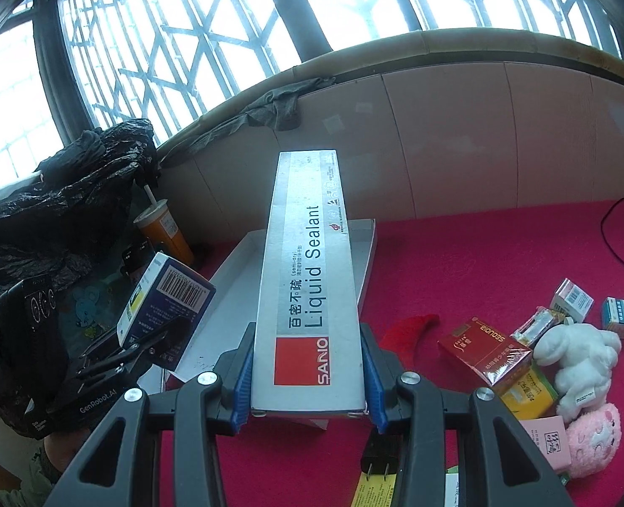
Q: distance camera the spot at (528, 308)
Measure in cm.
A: 21.3
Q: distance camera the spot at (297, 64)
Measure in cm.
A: 34.3
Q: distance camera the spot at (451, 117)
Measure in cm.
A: 30.5
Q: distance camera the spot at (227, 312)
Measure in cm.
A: 38.6
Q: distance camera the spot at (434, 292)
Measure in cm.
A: 29.1
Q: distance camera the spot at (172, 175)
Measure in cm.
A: 51.4
